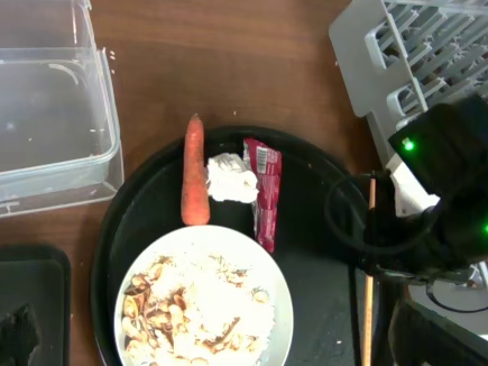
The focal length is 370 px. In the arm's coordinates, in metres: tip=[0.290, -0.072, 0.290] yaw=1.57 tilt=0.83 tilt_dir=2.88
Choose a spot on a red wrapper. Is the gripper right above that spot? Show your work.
Red wrapper: pixel (263, 194)
Where the gripper would land: (137, 320)
Offset right in the picture: about 0.136 m
Offset up in the picture: about 0.142 m
Picture right, in the arm's axes = (cos(yaw), sin(yaw)) = (cos(1.57), sin(1.57)) = (0.001, 1.000)
Picture up, in the arm's axes = (-sin(yaw), cos(yaw)) = (-1.000, 0.001)
Move = offset right * picture right + offset up * picture up = 0.136 * (0.001, 1.000) + 0.142 * (-1.000, 0.001) = (-0.142, 0.136) m
Goal = tip + move = (0.290, -0.072) + (-0.142, 0.136) = (0.148, 0.064) m
Distance to move = sqrt((-0.142)^2 + 0.136^2) = 0.197 m
Lined up (within 0.02 m)? 0.197 >= 0.02, so no
